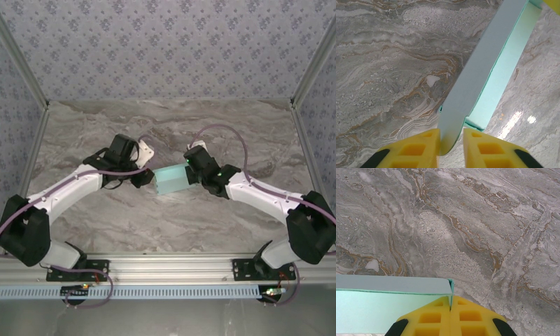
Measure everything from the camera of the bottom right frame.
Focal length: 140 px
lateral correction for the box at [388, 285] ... left
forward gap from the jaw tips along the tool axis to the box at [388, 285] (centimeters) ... 0.9
